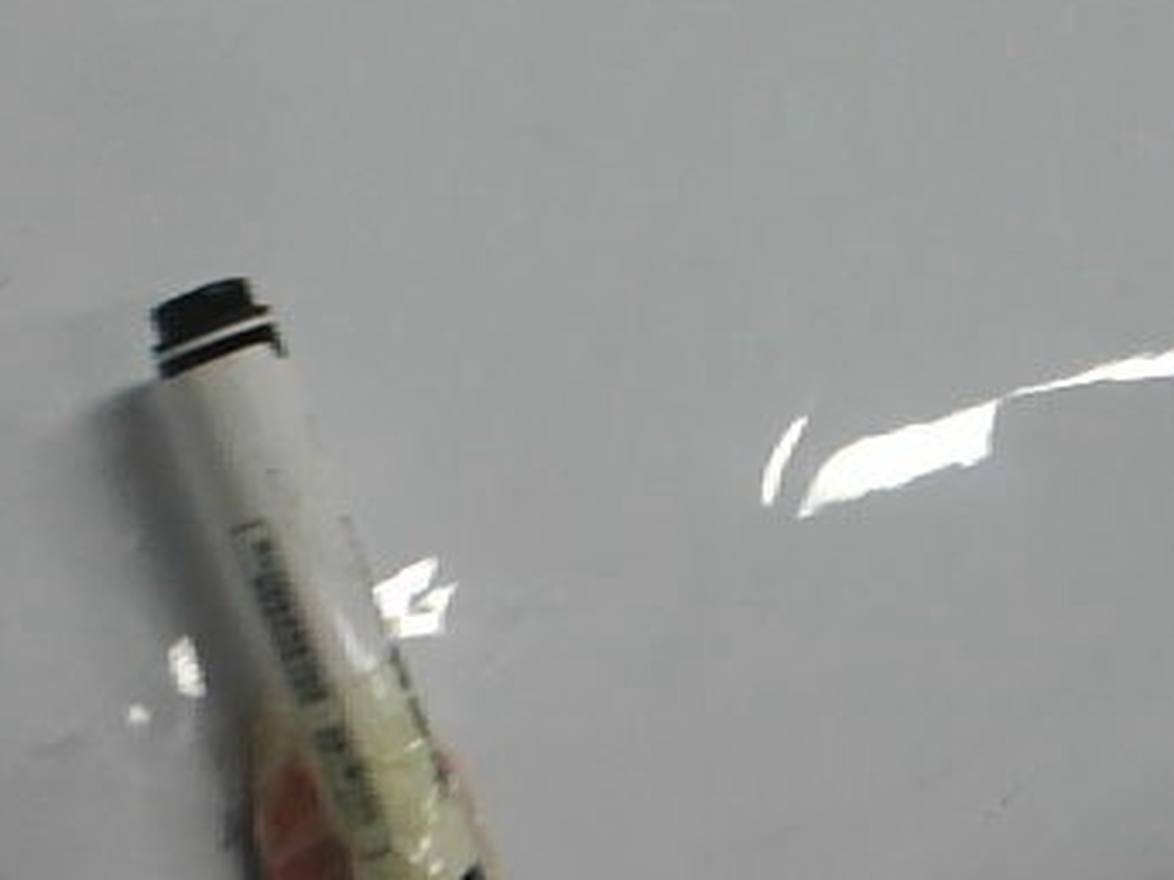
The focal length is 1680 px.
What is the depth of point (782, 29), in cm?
25.9
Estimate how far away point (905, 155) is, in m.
0.268
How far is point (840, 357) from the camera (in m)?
0.261
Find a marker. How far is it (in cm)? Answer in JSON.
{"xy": [227, 392], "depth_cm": 20.5}
